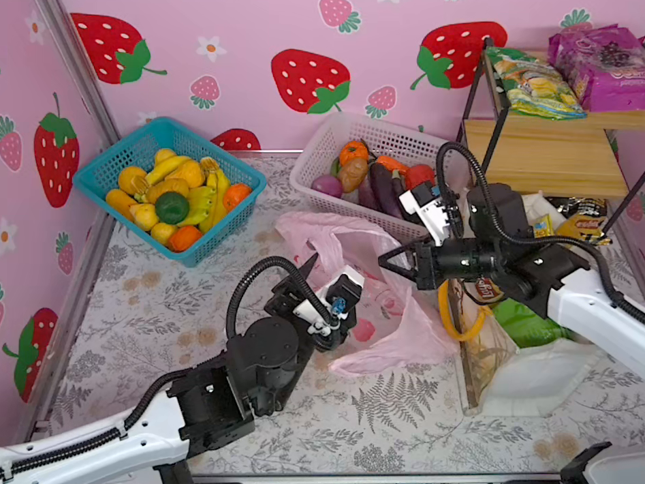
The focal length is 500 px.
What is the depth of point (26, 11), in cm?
91.8
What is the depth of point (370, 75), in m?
1.116
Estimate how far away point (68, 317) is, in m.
1.013
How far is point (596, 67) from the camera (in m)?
0.798
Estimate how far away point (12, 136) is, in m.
0.866
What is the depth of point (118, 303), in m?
0.989
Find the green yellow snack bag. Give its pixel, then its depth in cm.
(533, 88), 80.0 cm
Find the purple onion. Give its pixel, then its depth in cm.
(329, 185), 111.3 cm
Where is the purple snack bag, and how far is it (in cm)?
(611, 69), 78.9 cm
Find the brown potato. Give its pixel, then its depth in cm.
(353, 171), 111.5 cm
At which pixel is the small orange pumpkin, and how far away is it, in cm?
(352, 150), 117.5 cm
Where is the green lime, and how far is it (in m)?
(172, 208), 1.011 m
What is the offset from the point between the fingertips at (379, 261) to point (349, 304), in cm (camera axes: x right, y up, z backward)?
-5.3, -2.4, 20.6
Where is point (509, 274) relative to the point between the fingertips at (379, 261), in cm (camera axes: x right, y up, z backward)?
14.3, 0.3, 16.0
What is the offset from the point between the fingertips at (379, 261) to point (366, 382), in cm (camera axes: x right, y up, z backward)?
-1.2, -23.0, -11.8
